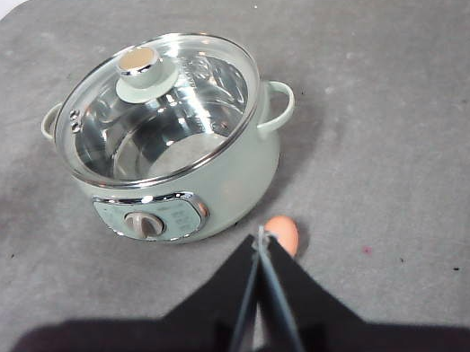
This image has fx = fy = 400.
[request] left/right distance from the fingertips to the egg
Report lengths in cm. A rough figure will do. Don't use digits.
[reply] Right: two centimetres
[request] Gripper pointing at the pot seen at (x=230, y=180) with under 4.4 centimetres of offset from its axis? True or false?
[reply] False
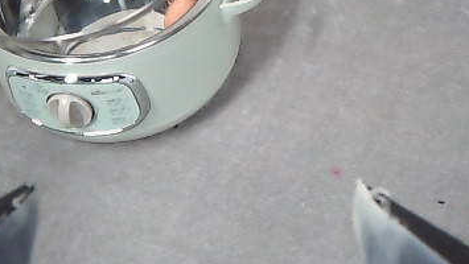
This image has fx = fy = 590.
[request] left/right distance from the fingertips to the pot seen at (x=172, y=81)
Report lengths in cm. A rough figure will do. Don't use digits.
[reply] Left: three centimetres
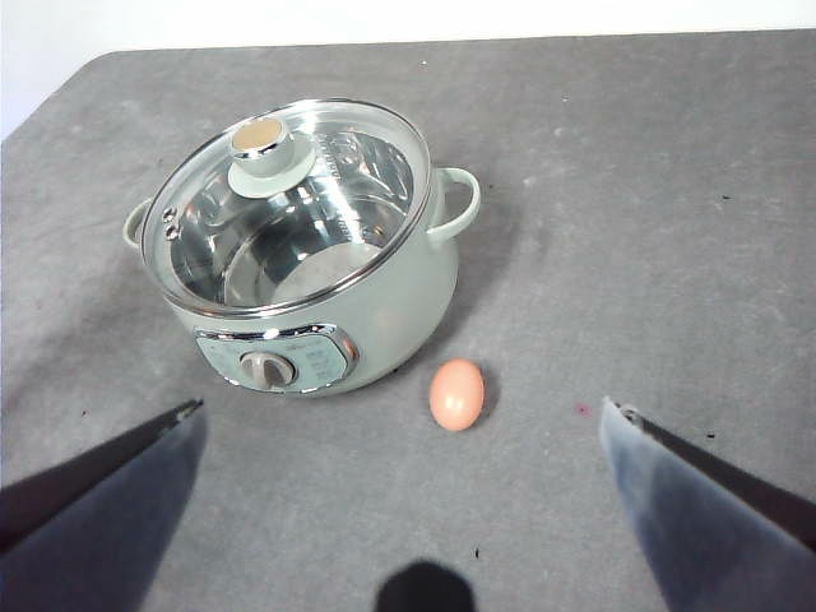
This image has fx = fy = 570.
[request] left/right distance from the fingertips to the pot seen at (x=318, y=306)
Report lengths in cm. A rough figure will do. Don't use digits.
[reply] Left: seven centimetres
